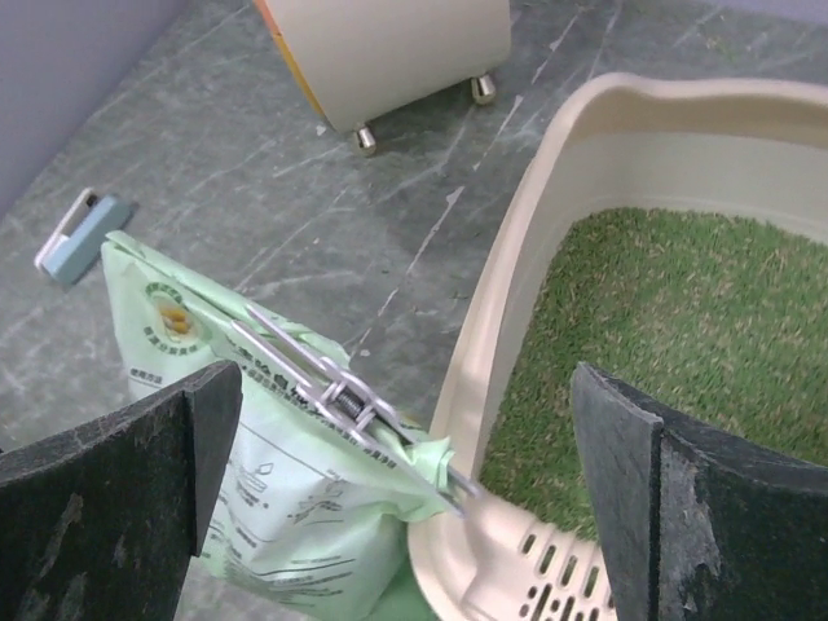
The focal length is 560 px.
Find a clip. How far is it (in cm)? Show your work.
Position in the image: (100, 214)
Edges: (51, 277), (112, 195)
Size in the image = sqrt((112 - 51)^2 + (277 - 195)^2) = 102 px
Actual size ≈ 10.4 cm
Depth = focal length * actual size / size in the image = 560 * 10.4 / 102 = 57.1 cm
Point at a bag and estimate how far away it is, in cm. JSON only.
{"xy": [320, 501], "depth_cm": 27.8}
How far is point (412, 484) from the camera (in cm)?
25.8
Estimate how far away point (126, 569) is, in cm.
9.2
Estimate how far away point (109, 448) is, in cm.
9.0
